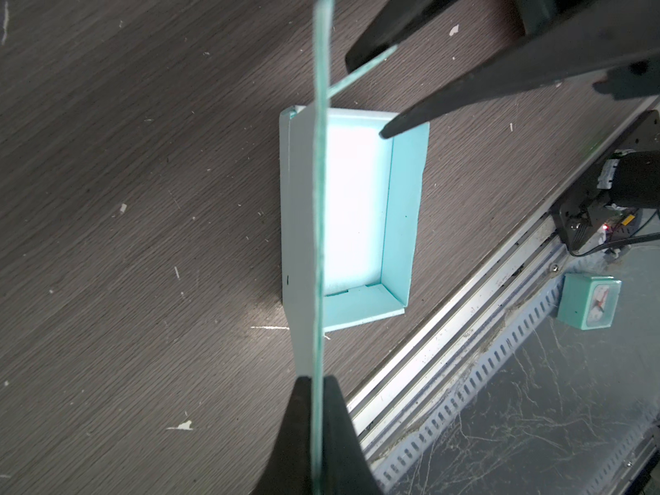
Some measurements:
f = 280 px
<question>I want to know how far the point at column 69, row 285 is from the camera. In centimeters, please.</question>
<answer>Depth: 18.8 centimeters.</answer>
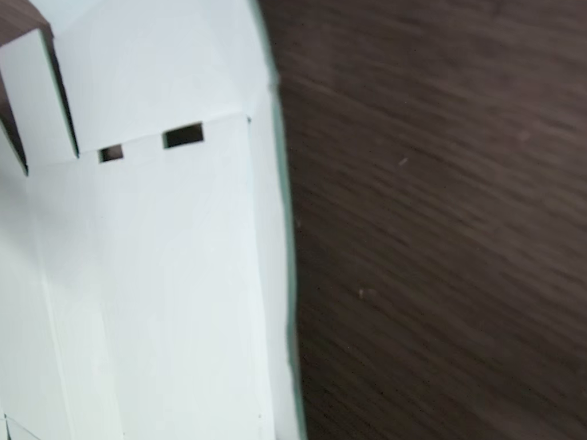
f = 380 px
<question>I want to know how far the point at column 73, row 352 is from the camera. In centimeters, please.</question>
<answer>Depth: 16.1 centimeters.</answer>
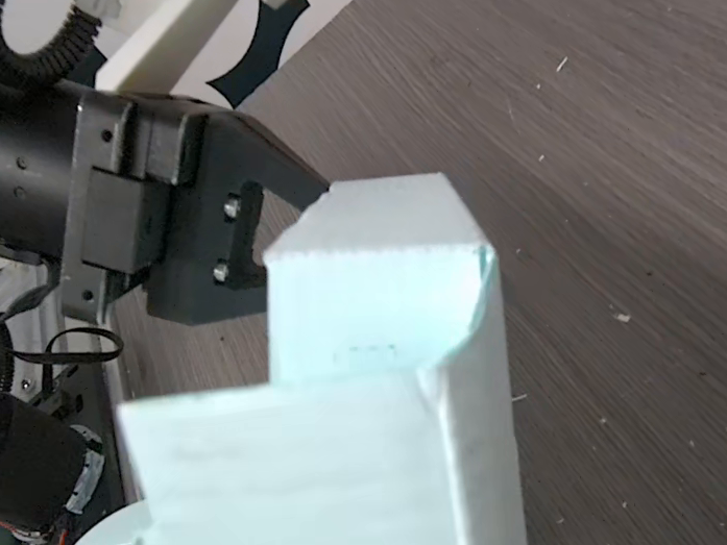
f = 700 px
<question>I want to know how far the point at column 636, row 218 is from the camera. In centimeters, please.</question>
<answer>Depth: 32.6 centimeters.</answer>
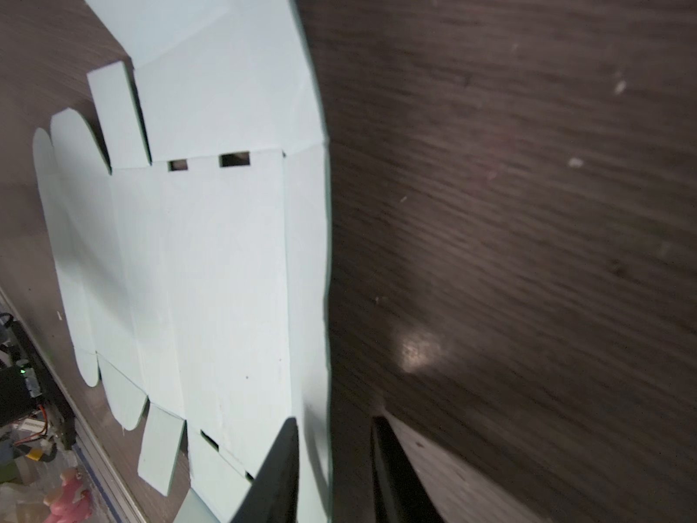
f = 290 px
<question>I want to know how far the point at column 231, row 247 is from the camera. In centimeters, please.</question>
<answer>Depth: 11.0 centimeters.</answer>
